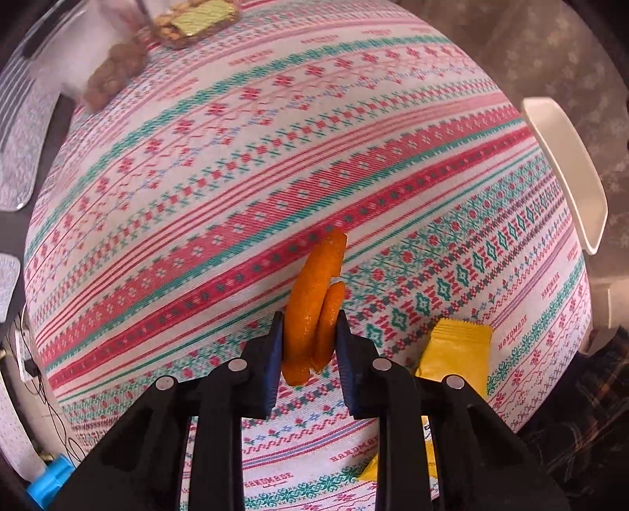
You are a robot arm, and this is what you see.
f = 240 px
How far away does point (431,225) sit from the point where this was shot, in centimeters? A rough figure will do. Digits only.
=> 13
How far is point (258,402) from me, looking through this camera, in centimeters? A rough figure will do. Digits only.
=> 6
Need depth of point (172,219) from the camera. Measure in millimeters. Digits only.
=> 128
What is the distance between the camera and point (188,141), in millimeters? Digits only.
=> 135
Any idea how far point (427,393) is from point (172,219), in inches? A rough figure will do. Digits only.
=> 6
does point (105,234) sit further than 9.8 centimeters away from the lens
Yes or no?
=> Yes.
